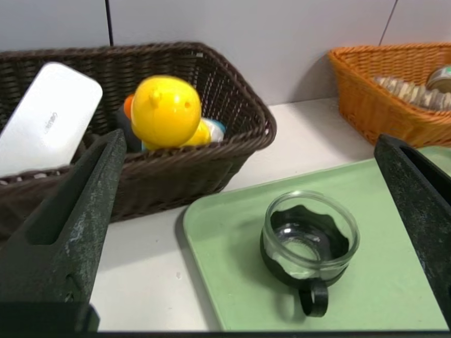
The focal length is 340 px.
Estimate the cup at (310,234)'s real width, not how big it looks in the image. About 69 mm across.
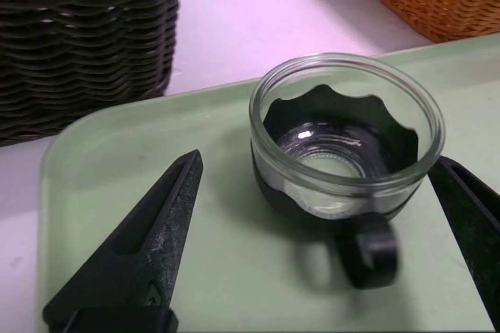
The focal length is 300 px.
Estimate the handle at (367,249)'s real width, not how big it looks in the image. About 25 mm across.
